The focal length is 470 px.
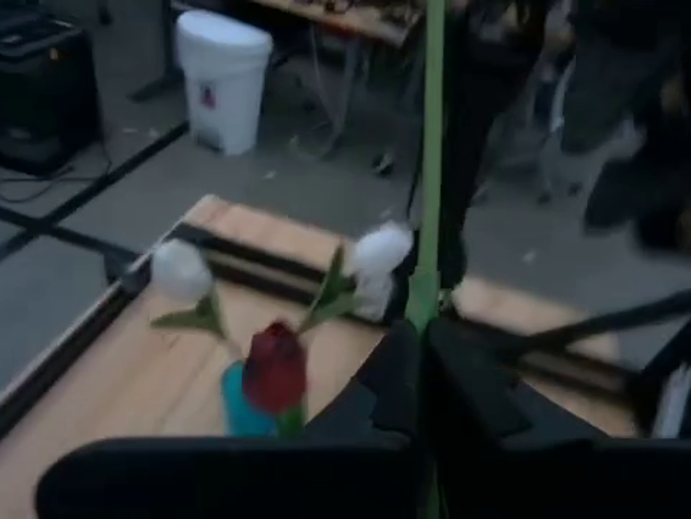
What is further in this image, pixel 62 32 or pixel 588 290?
pixel 588 290

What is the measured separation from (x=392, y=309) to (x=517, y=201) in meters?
2.419

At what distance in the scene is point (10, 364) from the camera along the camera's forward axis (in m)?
1.475

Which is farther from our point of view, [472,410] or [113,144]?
[113,144]

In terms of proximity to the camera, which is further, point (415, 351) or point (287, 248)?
point (287, 248)

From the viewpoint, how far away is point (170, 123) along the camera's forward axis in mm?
2751

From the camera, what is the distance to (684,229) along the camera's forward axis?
228 millimetres

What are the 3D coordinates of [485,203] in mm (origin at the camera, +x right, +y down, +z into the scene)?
(842, -331, 2734)

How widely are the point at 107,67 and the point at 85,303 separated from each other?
2083mm

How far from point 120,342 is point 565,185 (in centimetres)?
318.1

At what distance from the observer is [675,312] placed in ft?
1.765

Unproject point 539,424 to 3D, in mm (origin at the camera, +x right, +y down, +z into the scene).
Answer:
(25, 22, 59)

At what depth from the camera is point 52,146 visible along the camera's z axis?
7.105 feet

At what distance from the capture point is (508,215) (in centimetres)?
268.3

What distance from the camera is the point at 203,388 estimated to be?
569 millimetres

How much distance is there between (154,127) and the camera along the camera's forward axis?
2674 millimetres

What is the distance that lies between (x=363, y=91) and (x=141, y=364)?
11.229 ft

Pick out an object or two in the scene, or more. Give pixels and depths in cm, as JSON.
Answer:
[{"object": "white bin", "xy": [223, 72], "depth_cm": 231.5}]
